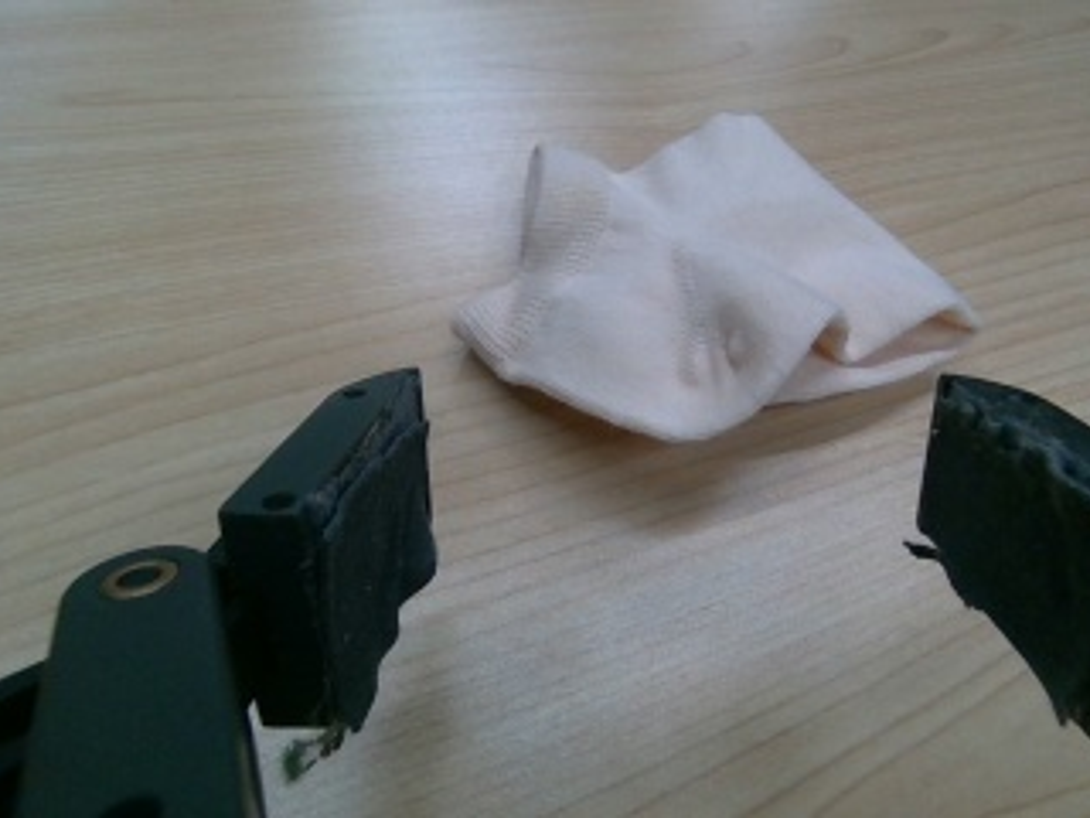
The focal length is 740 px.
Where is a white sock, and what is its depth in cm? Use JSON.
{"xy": [717, 298], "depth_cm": 14.6}
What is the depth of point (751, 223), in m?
0.170
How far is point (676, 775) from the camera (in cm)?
11.5
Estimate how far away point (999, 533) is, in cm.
8.3
